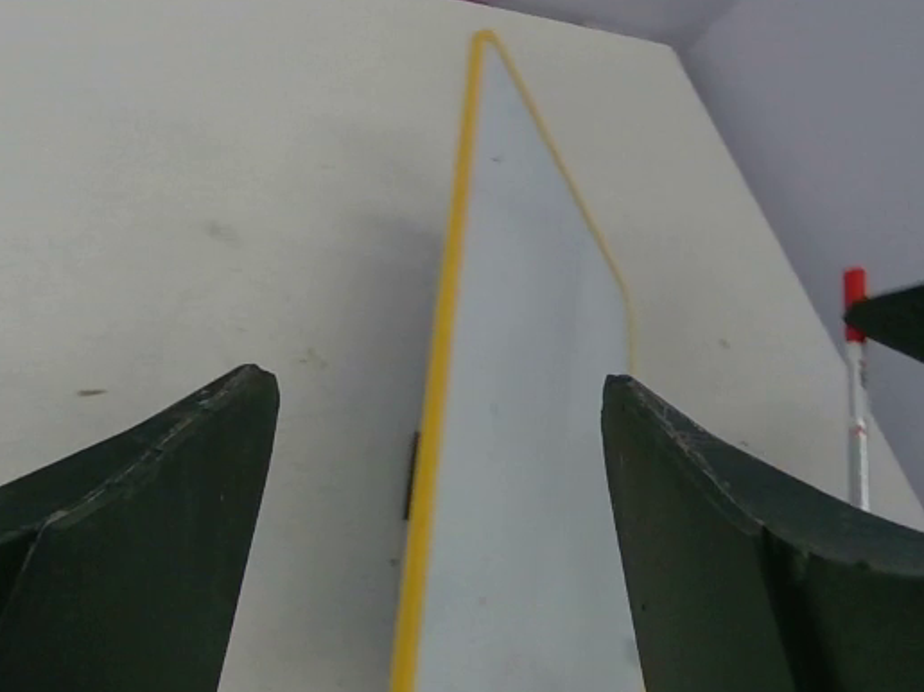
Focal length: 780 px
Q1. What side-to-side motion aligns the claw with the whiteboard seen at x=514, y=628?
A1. For the whiteboard seen at x=514, y=628: 0.026 metres right.

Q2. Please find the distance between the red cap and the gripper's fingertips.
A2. 0.350 metres, roughly.

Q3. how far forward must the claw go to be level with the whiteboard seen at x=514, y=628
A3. About 0.009 metres along the axis.

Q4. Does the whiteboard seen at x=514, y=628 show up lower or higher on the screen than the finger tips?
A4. In the image, the whiteboard seen at x=514, y=628 appears lower than the finger tips.

